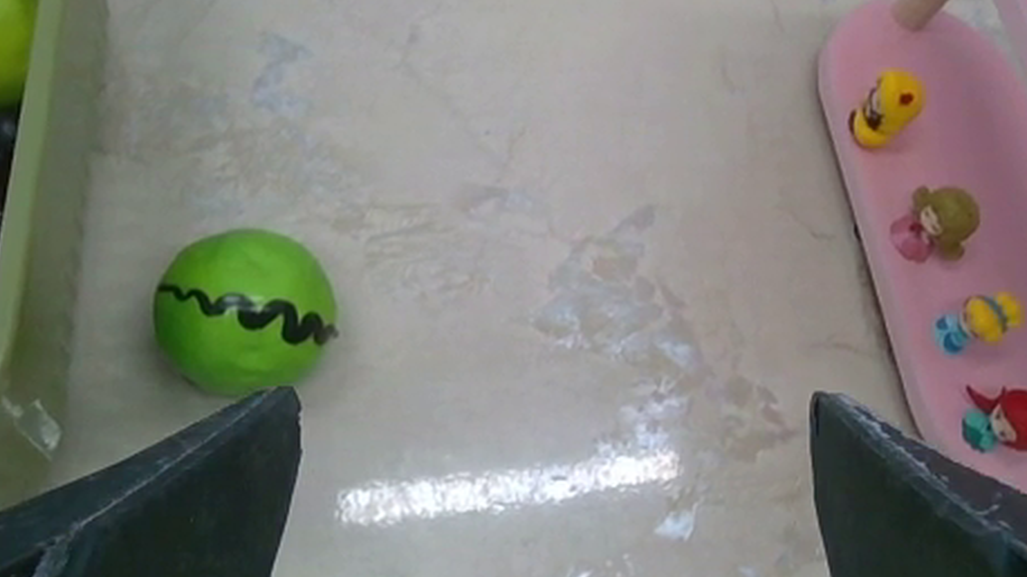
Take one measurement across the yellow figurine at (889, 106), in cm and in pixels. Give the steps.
True span ≈ 5.6 cm
Edges: (861, 145), (912, 77)
Span in pixels = √((912 − 861)² + (145 − 77)²) = 85 px
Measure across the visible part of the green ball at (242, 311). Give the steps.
True span ≈ 7.9 cm
Edges: (155, 331), (332, 291)
Span in pixels = √((332 − 155)² + (331 − 291)²) = 181 px
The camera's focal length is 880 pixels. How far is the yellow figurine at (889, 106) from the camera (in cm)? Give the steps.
Depth = focal length × true span ÷ span in pixels = 880 × 5.6 ÷ 85 = 58.0 cm
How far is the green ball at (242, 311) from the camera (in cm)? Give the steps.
Depth = focal length × true span ÷ span in pixels = 880 × 7.9 ÷ 181 = 38.4 cm
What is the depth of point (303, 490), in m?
0.438
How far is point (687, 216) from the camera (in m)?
0.572
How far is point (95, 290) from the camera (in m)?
0.447
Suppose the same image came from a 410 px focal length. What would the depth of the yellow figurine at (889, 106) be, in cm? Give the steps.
Depth = focal length × true span ÷ span in pixels = 410 × 5.6 ÷ 85 = 27.0 cm
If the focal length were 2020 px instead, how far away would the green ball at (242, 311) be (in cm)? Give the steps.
Depth = focal length × true span ÷ span in pixels = 2020 × 7.9 ÷ 181 = 88.2 cm
